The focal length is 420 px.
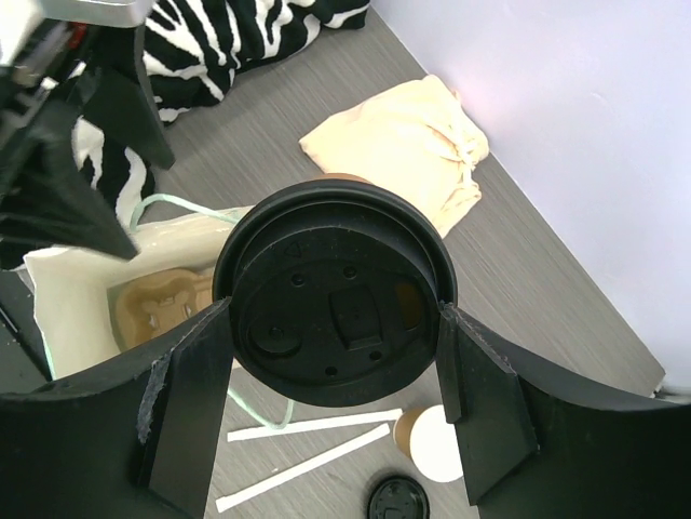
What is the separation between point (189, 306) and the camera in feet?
1.77

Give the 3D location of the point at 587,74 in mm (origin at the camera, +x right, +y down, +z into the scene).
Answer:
(318, -244, 553)

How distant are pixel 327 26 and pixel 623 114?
48.6cm

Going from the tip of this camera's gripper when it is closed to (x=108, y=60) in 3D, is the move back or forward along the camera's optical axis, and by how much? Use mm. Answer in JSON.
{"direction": "forward", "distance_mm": 103}

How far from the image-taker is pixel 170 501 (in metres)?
0.09

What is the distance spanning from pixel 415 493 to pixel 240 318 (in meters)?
0.54

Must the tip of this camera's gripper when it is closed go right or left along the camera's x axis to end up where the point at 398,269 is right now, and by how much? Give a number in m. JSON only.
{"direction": "right", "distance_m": 0.019}

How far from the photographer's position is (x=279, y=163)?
0.65 meters

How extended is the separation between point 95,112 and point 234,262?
8.42 inches

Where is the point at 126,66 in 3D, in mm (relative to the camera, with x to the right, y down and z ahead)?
(-135, -118, 256)

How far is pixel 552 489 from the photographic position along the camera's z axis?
0.07m

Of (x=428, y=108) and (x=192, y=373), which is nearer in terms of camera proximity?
(x=192, y=373)

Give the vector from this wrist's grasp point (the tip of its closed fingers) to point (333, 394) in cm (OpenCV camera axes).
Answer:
(-0.2, 3.2, 0.7)

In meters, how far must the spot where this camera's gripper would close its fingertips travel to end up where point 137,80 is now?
0.22

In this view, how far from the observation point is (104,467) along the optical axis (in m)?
0.07

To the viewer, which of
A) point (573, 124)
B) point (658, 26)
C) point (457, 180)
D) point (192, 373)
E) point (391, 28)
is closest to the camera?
point (192, 373)

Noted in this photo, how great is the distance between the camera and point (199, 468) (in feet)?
0.35

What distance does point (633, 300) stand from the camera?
713mm

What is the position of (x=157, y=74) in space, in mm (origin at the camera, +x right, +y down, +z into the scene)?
(-231, -224, 508)

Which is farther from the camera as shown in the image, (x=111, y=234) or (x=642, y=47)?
(x=642, y=47)

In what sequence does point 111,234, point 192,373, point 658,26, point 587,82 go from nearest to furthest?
point 192,373, point 111,234, point 658,26, point 587,82

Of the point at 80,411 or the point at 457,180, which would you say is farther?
the point at 457,180

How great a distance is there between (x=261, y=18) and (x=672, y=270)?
0.70m

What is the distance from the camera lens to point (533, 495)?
7.8 centimetres

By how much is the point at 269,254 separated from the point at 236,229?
0.02 metres

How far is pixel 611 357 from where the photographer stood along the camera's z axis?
725 mm

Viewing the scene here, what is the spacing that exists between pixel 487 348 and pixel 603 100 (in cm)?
59.9
